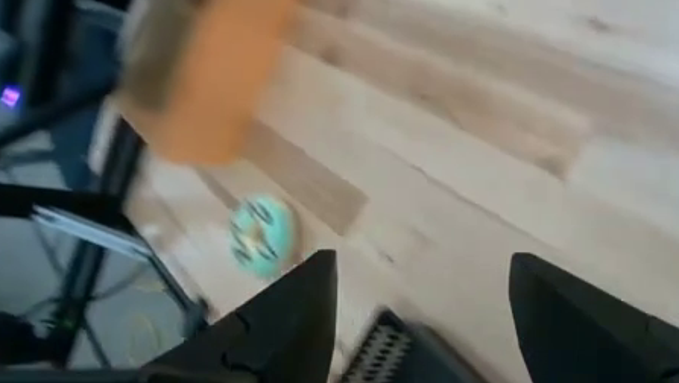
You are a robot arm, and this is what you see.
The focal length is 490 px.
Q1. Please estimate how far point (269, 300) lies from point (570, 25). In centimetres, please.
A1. My estimate is 33.1 cm.

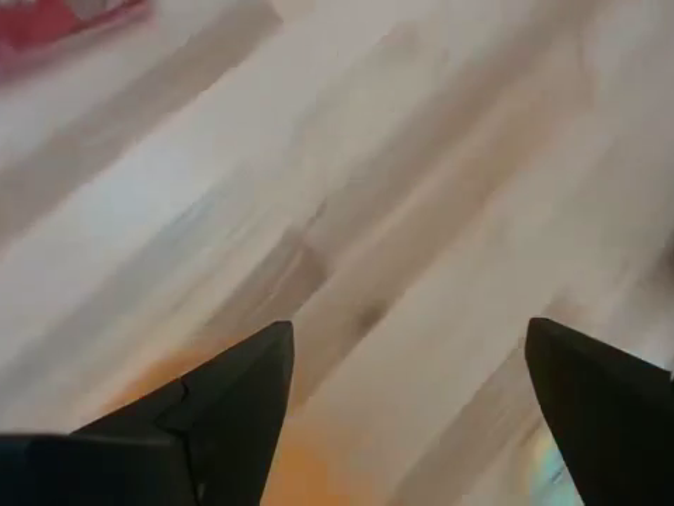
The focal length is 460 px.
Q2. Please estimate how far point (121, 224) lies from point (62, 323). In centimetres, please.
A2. My estimate is 6.0 cm.

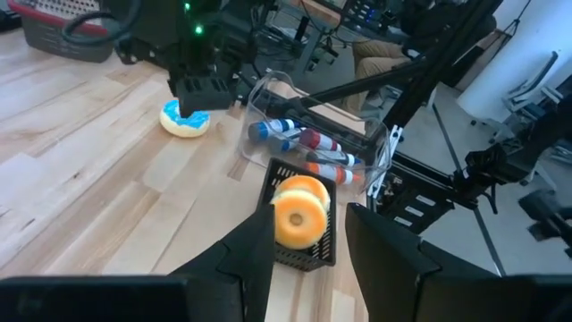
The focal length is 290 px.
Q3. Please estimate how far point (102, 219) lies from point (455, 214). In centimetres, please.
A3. My estimate is 246.5 cm.

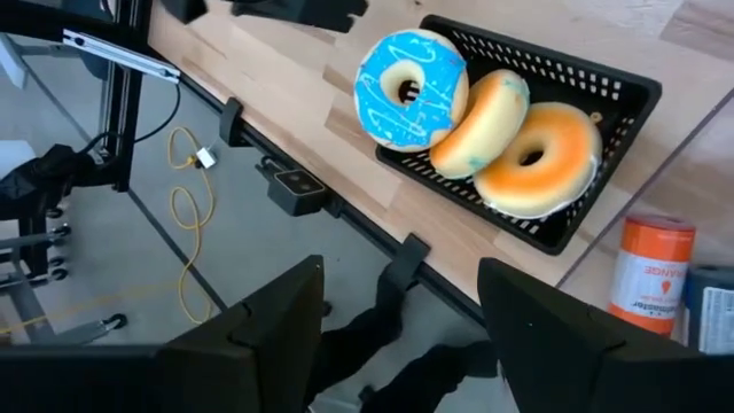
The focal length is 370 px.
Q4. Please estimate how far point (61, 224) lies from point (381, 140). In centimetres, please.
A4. My estimate is 418.1 cm.

